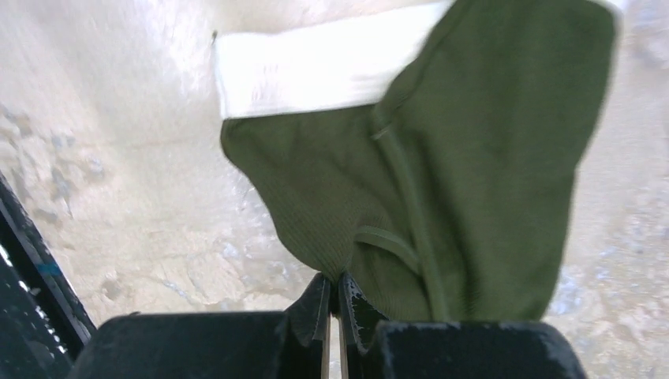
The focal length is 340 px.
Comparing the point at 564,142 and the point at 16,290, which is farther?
the point at 16,290

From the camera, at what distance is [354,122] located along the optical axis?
18.2cm

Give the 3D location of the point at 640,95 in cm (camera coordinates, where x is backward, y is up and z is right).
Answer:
(-17.9, 5.2, 15.9)

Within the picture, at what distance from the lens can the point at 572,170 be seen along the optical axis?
0.603ft

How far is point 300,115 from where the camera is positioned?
0.183m

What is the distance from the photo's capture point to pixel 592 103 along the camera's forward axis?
0.175 meters

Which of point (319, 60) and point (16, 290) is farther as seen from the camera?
point (16, 290)

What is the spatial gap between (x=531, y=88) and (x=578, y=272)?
0.374 ft

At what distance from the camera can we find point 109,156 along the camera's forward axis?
192 millimetres

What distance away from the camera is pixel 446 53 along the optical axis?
0.563 ft

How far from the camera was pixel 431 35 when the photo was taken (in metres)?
0.170

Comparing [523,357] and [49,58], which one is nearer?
[523,357]

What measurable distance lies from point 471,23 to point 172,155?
0.567ft

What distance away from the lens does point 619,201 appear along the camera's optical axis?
0.631ft

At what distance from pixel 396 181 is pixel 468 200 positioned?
0.129 feet

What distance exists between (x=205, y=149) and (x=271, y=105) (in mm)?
46

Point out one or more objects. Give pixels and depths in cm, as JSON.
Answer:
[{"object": "garment", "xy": [442, 182], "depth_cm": 18.3}]

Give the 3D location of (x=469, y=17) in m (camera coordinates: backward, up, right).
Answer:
(-0.167, 0.087, 0.064)
